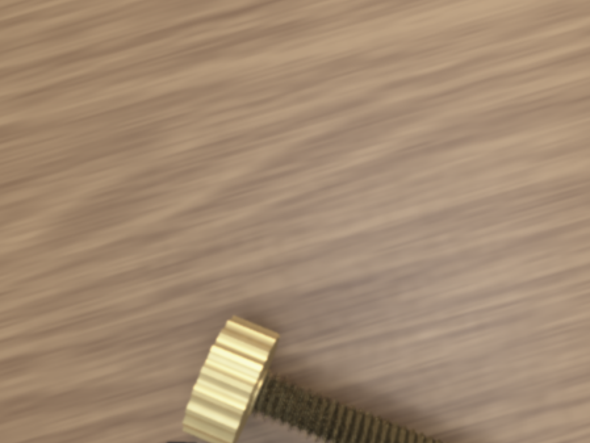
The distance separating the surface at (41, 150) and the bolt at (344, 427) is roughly 180 mm.
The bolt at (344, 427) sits 247 mm from the camera.
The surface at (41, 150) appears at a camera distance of 298 mm.
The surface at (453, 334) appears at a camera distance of 276 mm.
